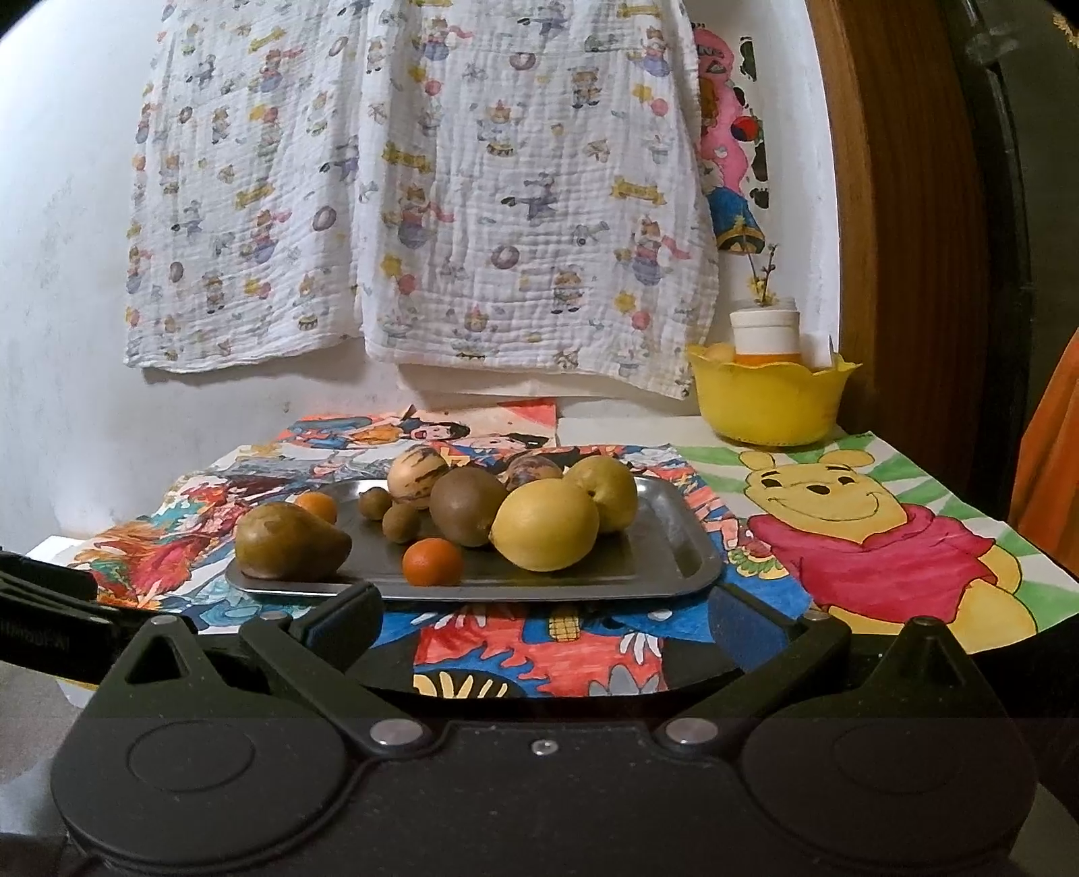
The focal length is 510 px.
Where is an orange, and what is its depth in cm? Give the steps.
Location: (432, 561)
Endpoints: (402, 562), (463, 562)
Span in the image = 463 − 402 = 61 px
Physical span ≈ 3.5 cm
Distance = focal length × physical span ÷ span in the image = 510 × 3.5 ÷ 61 = 29.3 cm
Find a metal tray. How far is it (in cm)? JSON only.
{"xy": [665, 555], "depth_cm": 31.2}
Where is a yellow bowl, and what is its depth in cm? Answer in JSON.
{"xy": [777, 403], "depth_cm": 48.4}
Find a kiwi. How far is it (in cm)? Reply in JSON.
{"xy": [376, 500], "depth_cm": 37.7}
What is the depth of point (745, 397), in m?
0.50
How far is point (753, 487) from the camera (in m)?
0.43
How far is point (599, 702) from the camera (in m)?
0.19
